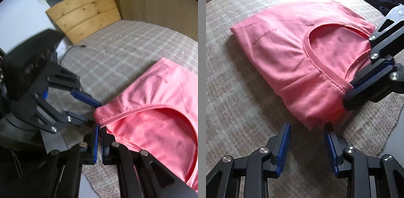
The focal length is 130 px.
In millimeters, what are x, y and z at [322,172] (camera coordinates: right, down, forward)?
(21, 93, 139)

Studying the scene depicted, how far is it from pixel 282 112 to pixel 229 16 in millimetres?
272

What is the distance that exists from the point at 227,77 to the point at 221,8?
10.30 inches

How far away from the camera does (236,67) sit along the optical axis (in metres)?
0.176

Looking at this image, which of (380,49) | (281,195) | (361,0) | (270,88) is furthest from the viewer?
(361,0)

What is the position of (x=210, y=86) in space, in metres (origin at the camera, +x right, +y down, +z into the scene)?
(-0.148, -0.018, 0.159)

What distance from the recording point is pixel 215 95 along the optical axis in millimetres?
155

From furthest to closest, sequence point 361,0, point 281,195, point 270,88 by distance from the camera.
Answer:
point 361,0
point 270,88
point 281,195

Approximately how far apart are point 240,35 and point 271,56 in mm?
81

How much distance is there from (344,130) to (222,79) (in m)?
0.194

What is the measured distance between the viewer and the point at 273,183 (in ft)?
0.412

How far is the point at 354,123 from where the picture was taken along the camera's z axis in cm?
16.8

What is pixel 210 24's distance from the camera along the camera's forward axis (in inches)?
8.03

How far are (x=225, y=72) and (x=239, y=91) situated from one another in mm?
46

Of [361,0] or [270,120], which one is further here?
[361,0]

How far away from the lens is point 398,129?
0.176m

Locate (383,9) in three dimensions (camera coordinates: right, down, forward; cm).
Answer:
(30.5, -34.5, 33.5)

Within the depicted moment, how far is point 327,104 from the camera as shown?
127mm

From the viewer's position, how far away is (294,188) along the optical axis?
127mm

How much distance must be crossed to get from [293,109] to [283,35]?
0.107 m

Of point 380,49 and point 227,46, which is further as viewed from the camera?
point 227,46

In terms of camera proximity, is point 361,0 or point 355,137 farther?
point 361,0

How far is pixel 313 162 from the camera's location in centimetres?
14.3
